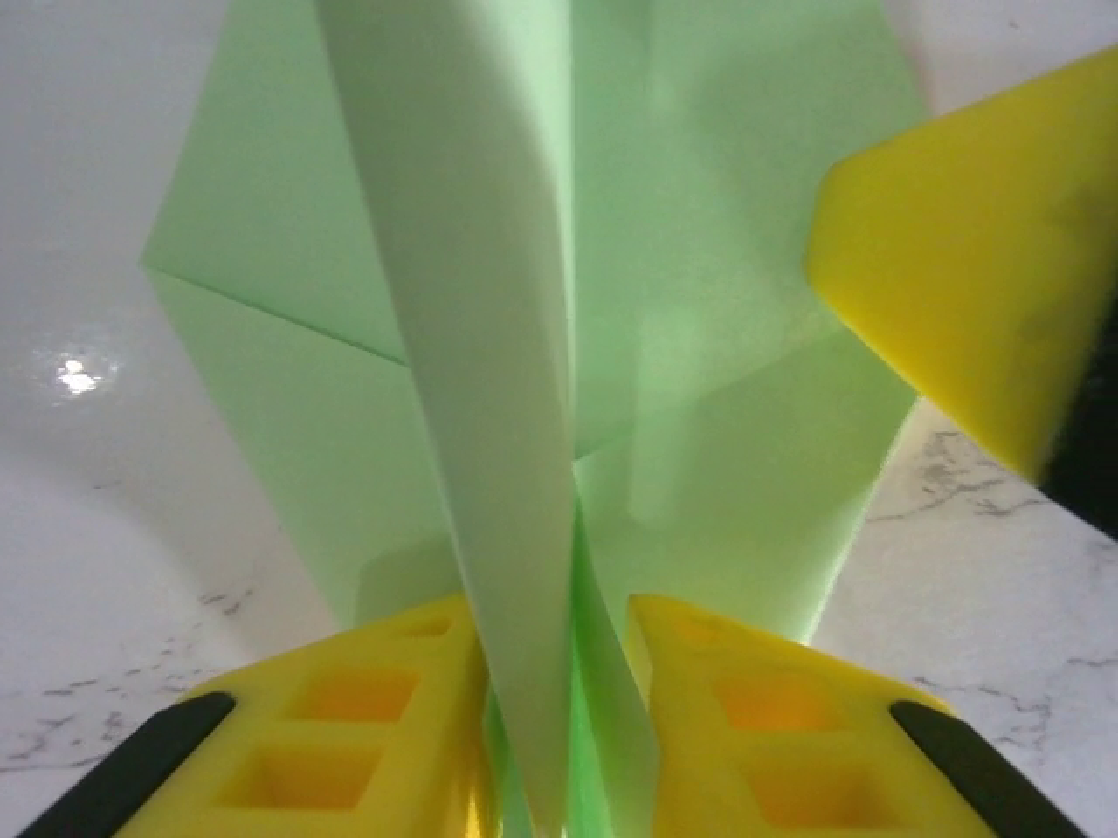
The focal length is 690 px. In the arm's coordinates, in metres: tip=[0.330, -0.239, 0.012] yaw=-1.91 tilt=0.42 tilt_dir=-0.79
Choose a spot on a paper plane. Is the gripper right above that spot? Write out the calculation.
Paper plane: pixel (500, 334)
Spot straight below the gripper: (563, 629)
Gap right in the picture ~ -0.009 m
Gap up in the picture ~ 0.040 m
Picture right, in the arm's axes = (cos(yaw), sin(yaw)) = (cos(-1.91), sin(-1.91)) = (-0.333, -0.943)
Picture up, in the arm's axes = (-sin(yaw), cos(yaw)) = (0.943, -0.333)
Move = gap right * picture right + gap up * picture up = -0.009 * (-0.333, -0.943) + 0.040 * (0.943, -0.333) = (0.041, -0.005) m
Target = tip + move = (0.330, -0.239) + (0.041, -0.005) = (0.371, -0.244) m
Distance to move = sqrt(0.041**2 + (-0.005)**2) = 0.041 m
Lined up (within 0.02 m)? 0.041 >= 0.02, so no
